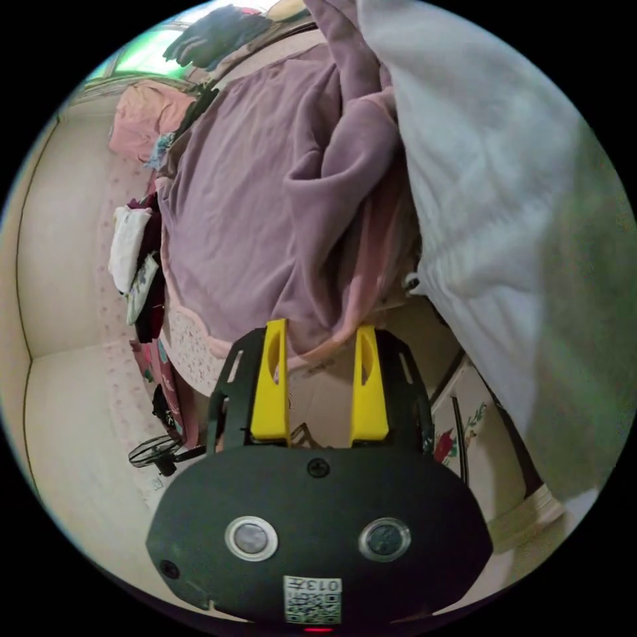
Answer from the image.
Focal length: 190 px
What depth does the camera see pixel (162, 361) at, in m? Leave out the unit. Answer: 0.993
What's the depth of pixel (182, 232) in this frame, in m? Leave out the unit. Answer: 0.353
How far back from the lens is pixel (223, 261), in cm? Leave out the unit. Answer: 27.0
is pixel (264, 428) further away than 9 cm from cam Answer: No.
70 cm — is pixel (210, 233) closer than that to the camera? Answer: Yes.
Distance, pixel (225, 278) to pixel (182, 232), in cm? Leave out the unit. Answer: 25.3
